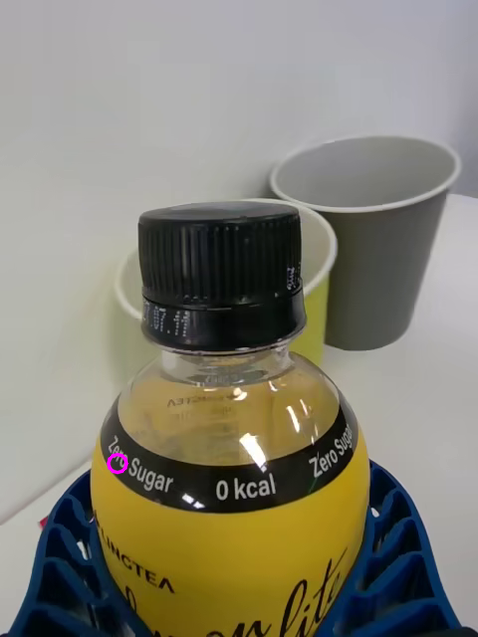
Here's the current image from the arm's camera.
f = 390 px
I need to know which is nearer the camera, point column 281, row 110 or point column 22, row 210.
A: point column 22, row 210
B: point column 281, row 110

A

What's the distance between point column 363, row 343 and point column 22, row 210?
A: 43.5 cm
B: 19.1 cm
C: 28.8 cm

A

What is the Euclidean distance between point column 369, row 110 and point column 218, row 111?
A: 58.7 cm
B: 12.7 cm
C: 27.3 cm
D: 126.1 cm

C

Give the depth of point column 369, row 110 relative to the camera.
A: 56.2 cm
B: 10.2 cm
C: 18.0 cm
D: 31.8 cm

A

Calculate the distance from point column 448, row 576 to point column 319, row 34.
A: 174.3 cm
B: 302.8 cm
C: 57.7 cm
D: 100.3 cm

C

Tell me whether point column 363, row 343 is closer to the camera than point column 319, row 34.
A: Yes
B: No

B

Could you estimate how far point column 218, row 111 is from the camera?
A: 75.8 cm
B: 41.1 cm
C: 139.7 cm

B

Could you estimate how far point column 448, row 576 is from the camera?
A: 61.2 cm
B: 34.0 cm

B

